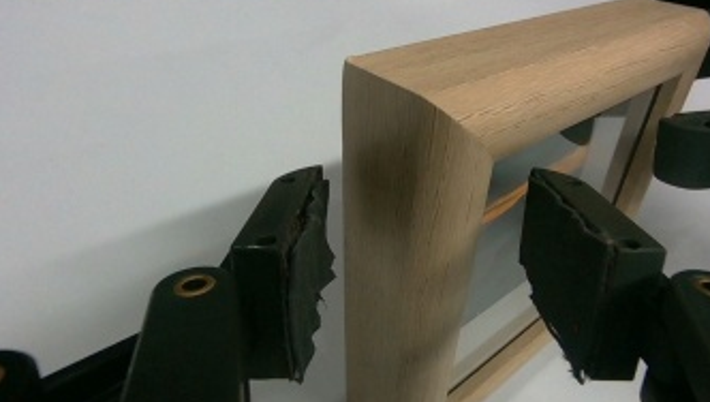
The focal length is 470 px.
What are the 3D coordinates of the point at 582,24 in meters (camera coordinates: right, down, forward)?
(0.054, -0.042, 0.105)

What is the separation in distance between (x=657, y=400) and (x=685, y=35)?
9.3 cm

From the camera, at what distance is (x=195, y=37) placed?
250 millimetres

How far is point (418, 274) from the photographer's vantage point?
0.278ft

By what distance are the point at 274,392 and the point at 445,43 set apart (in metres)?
0.125

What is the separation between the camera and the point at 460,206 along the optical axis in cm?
7.7

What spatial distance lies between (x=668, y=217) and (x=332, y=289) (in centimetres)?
20.6

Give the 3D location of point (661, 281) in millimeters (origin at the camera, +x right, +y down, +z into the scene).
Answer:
(46, 12, 67)

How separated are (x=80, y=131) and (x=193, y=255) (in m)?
0.076

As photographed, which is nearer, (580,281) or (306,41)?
(580,281)

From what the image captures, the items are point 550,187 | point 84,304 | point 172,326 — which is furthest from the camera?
point 84,304

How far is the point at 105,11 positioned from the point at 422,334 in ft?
0.799

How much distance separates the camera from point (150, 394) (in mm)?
52

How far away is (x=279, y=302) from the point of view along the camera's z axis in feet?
0.246

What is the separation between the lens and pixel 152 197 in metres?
0.189

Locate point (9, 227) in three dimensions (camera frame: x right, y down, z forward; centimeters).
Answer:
(-12.1, 0.9, 17.0)

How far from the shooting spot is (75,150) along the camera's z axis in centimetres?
19.4

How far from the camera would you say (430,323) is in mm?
91

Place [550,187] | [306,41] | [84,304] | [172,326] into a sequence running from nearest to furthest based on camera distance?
[172,326]
[550,187]
[84,304]
[306,41]

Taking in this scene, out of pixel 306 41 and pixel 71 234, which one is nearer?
pixel 71 234

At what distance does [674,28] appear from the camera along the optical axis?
108mm

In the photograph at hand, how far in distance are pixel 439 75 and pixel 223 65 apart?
0.629 ft

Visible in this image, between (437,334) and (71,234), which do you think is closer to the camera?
(437,334)
